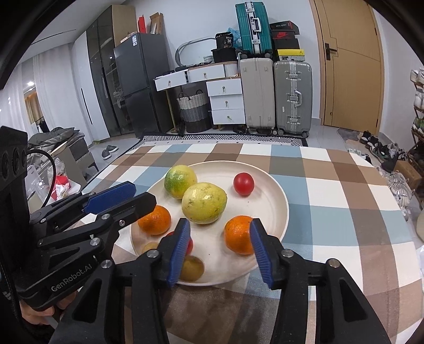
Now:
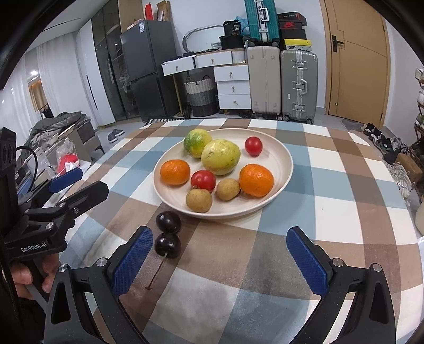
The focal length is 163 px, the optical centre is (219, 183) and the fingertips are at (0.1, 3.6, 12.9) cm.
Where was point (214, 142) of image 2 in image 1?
[195, 188]
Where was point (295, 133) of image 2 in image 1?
[291, 160]
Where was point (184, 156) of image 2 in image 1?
[165, 196]
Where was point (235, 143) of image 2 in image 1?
[223, 181]
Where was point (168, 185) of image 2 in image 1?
[148, 234]
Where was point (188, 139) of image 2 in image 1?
[168, 180]
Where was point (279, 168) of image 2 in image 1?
[273, 213]
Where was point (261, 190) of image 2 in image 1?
[248, 247]
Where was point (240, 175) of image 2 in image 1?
[225, 229]
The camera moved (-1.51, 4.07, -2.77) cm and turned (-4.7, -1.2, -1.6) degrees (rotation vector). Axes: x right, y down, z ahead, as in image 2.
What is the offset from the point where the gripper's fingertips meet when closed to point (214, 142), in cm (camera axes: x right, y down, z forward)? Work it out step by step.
In image 1: (195, 188)
Lens distortion: small
With the camera's turn undone = (195, 188) rotated by (4.7, 1.2, 1.6) degrees = (199, 174)
Shift in y = 174 - 142 = 32 px
Pixels from centre = 174 - 183 = -9 px
Depth = (focal length * move down - pixels from centre * move ahead) / shift = (163 * 4.07 - (-9) * (-2.77)) / 32 = (663.41 - 24.93) / 32 = 638.48 / 32 = 20.0 cm
Right of the camera = (x - centre x) * depth / focal length = (214 - 219) * 20.0 / 163 = -0.6 cm
Down from the camera = (y - centre y) * depth / focal length = (142 - 183) * 20.0 / 163 = -5.0 cm
Offset = (right, down, depth) - fingertips = (-0.6, -5.0, 20.0) - (0.1, 3.6, 12.9) = (-0.7, -8.6, 7.1) cm
Is that point where the fingertips would close? no
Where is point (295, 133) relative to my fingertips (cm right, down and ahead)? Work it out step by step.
In image 1: (291, 160)
Lens distortion: too large to triangulate
Estimated depth ≈ 28.7 cm
Right of the camera ≈ 14.9 cm
Down from the camera ≈ -9.8 cm
Offset = (right, down, depth) - fingertips = (14.9, -9.8, 28.7) - (0.1, 3.6, 12.9) = (14.8, -13.4, 15.8) cm
Is that point where the fingertips would close? no
